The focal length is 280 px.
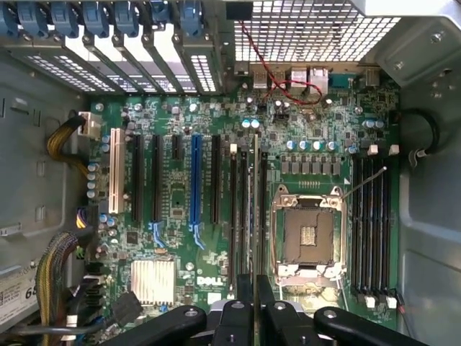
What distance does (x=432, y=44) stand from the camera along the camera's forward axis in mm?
181

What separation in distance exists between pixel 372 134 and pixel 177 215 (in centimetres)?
21.8

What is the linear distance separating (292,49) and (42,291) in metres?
0.278

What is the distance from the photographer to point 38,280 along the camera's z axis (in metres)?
0.216

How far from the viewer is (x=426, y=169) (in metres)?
0.251

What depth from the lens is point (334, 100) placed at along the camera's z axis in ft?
0.959

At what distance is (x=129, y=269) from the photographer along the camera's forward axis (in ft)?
0.979

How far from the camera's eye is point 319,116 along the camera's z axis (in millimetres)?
292

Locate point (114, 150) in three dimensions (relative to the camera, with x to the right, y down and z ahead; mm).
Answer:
(-116, -26, 285)

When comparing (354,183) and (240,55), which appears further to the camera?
(354,183)

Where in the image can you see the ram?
(257, 208)

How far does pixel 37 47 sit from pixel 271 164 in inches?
8.53

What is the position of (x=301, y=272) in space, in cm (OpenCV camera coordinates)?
(7.2, 9.7, 28.6)

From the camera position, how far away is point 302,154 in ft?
0.960

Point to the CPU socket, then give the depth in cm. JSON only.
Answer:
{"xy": [307, 234], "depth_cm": 29.0}

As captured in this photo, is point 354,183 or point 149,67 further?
point 354,183

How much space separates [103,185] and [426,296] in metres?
0.325

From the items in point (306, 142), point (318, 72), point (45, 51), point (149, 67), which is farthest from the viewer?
point (306, 142)

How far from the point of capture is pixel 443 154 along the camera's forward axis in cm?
22.9
